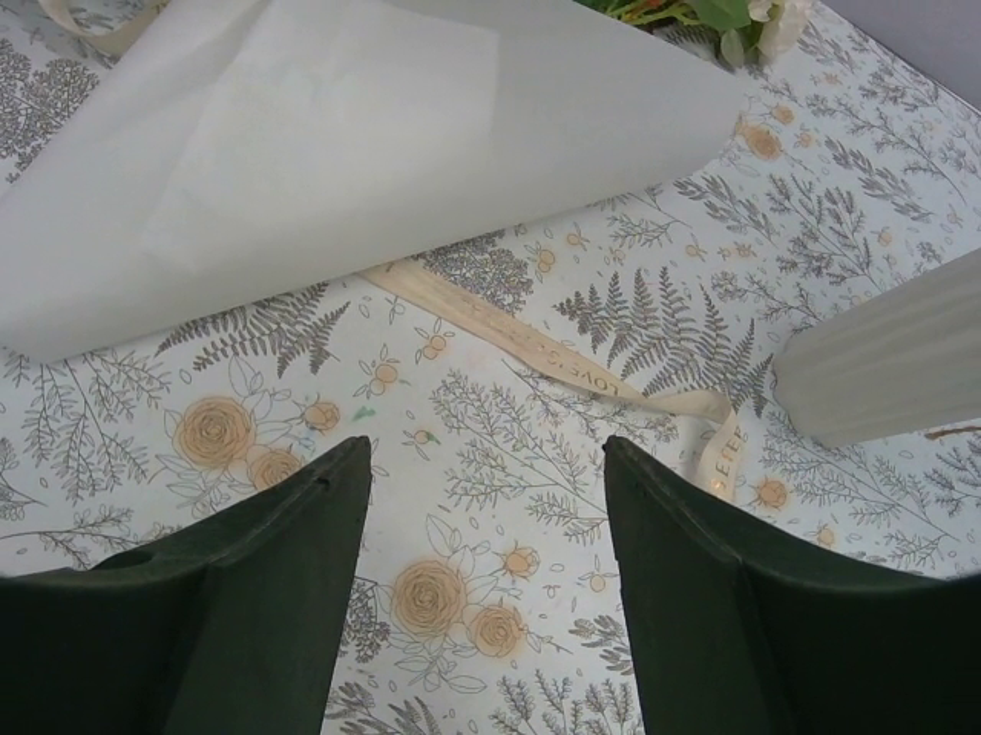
1. Starting at the gripper's fingertips, how far do you go along each camera axis (x right, y down, z forward) to get to the white ribbed ceramic vase? Answer in cm as x, y, z.
(21.3, -2.2, 16.9)
